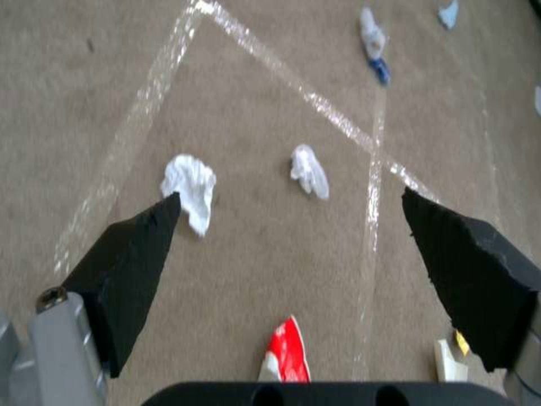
Prompt: Which object, pixel (282, 188) or the wrapper near (286, 352), has more distance to the camera?
Response: pixel (282, 188)

Prompt: Which is nearer in depth, pixel (492, 186) or pixel (6, 184)?
Response: pixel (6, 184)

Prompt: How far does pixel (205, 49) lie from the point of view of this shot? In meters, please. Just the number.
Response: 0.579

